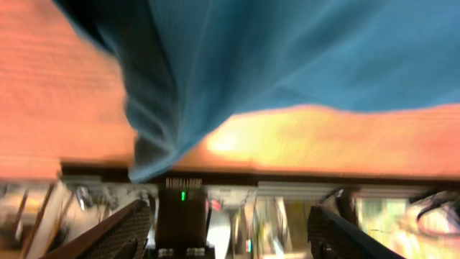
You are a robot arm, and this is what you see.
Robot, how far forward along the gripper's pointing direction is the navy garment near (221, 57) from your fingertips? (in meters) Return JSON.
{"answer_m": 0.094}
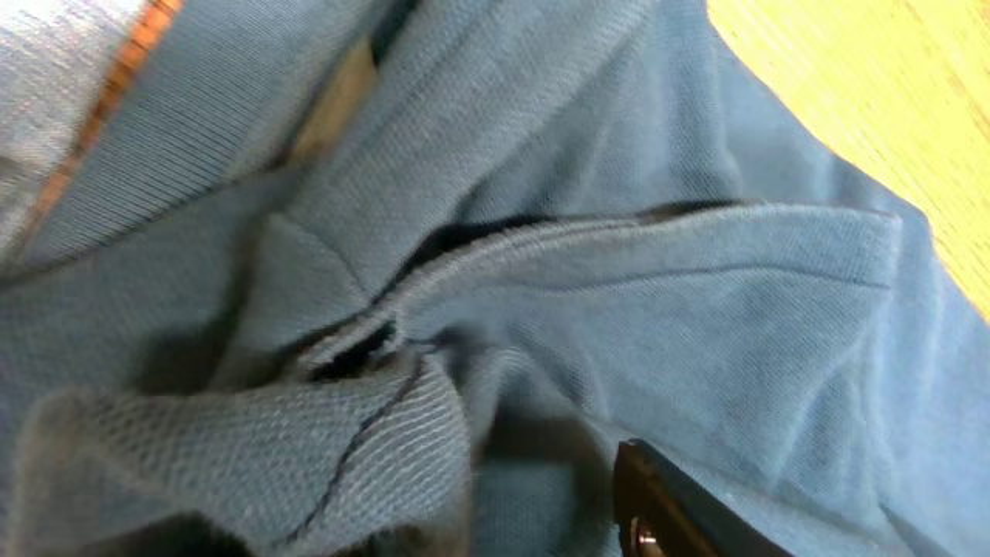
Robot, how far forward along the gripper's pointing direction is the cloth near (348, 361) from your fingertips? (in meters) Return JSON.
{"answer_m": 0.006}
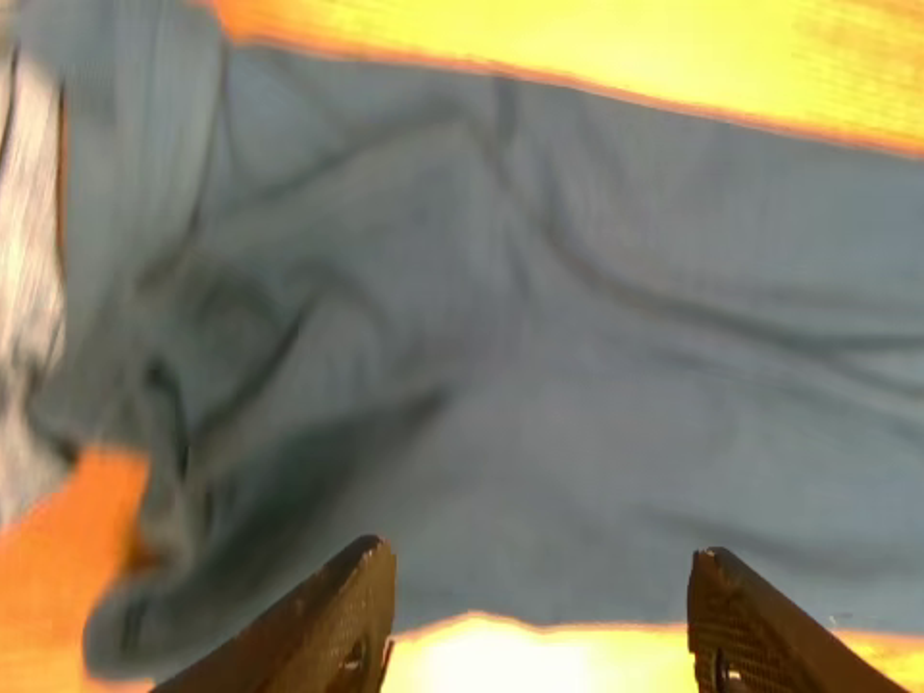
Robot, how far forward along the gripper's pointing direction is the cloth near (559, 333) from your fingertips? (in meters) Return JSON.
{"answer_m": 0.219}
